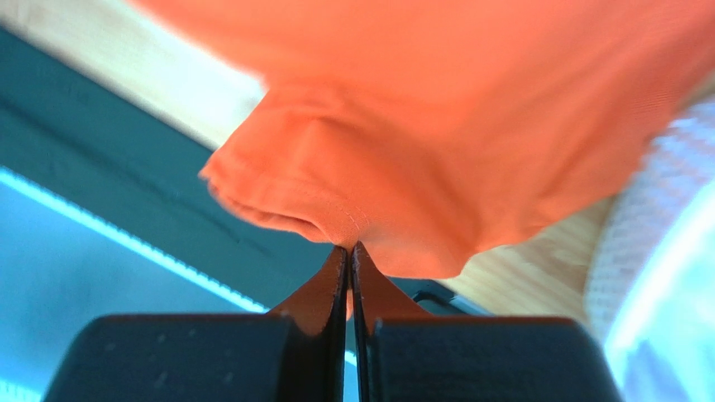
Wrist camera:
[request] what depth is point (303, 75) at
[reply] 22.3 cm.
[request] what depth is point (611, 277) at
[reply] 22.7 cm.
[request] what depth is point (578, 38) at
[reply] 19.3 cm.
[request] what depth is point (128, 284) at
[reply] 33.7 cm.
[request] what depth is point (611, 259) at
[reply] 23.1 cm.
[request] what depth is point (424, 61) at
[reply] 21.0 cm.
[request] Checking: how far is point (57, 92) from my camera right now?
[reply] 24.9 cm.
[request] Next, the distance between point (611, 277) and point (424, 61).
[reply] 18.1 cm.
